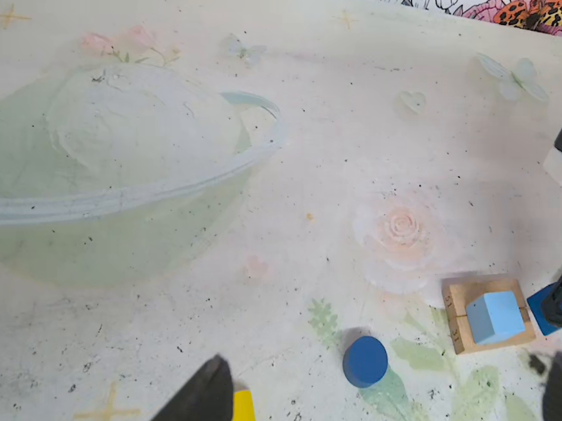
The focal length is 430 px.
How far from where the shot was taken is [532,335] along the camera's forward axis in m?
0.353

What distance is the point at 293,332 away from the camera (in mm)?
342

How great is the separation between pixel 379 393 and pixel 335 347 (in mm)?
44

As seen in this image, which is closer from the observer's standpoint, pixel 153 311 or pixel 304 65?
pixel 153 311

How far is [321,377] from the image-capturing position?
33.1 centimetres

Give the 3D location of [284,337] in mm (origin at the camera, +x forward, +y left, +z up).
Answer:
(340, -6, -84)

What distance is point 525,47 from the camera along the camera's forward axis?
0.571 metres

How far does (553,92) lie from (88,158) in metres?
0.563

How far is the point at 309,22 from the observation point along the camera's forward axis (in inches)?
19.71

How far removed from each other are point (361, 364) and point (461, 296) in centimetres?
10.5

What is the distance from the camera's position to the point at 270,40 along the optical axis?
47.4 cm

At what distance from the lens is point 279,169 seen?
401 millimetres

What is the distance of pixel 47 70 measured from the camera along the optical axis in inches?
16.09

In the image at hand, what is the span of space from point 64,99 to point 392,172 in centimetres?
28.7

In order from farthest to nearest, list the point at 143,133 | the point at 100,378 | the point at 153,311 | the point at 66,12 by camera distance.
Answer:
1. the point at 66,12
2. the point at 143,133
3. the point at 153,311
4. the point at 100,378

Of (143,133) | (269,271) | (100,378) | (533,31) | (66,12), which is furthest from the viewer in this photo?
(533,31)

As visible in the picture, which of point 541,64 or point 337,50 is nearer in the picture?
point 337,50

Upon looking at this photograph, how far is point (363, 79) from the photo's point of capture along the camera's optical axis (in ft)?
1.554

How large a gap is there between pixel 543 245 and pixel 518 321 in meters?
0.133

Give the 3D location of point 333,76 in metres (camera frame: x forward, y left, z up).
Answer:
(0.467, -0.058, 0.139)

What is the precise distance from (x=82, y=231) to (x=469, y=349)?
0.298m

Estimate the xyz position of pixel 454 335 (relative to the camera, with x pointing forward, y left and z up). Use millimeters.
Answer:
(352, -143, -97)

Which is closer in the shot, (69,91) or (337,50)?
(69,91)
